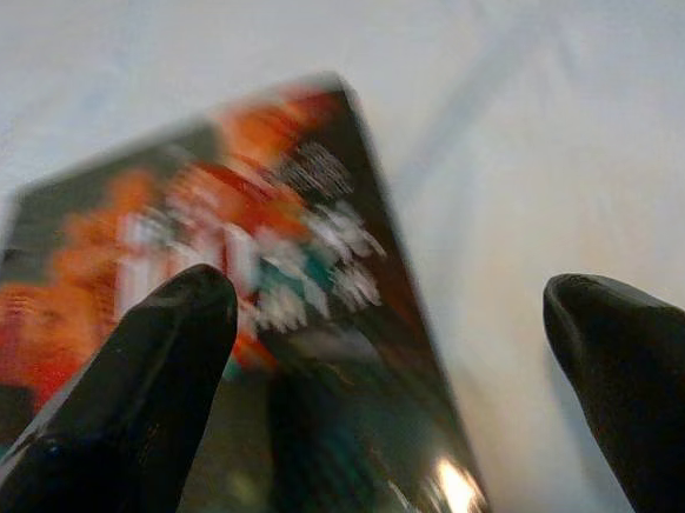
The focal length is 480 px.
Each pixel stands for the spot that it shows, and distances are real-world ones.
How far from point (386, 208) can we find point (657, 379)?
82 millimetres

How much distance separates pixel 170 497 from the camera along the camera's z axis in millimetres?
70

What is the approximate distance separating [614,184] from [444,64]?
0.094m

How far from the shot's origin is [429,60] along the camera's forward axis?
0.679ft

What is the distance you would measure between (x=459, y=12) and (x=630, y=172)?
12.9 cm

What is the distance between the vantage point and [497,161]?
160mm

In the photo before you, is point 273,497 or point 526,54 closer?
point 273,497

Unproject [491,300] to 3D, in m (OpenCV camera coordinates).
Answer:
(0.040, 0.012, 0.126)

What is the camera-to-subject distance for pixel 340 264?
0.127 m

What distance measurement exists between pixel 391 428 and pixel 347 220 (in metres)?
0.057

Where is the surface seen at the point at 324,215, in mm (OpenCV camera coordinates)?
(-5, -11, 137)

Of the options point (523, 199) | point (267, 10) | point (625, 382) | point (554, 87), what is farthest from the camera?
point (267, 10)

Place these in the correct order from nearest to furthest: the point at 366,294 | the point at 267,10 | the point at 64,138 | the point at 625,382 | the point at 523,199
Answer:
1. the point at 625,382
2. the point at 366,294
3. the point at 523,199
4. the point at 64,138
5. the point at 267,10

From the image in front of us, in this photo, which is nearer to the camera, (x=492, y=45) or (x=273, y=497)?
(x=273, y=497)

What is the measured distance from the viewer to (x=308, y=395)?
0.111 meters

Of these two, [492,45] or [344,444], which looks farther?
[492,45]

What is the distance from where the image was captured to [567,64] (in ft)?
0.608

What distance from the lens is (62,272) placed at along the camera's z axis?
158 mm

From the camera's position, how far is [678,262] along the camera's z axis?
0.403ft

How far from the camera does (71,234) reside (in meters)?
0.168

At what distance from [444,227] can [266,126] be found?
0.071 meters

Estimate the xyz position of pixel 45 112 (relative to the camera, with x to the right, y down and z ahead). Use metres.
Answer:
(-0.160, -0.077, 0.258)

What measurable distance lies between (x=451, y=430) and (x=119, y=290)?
105mm
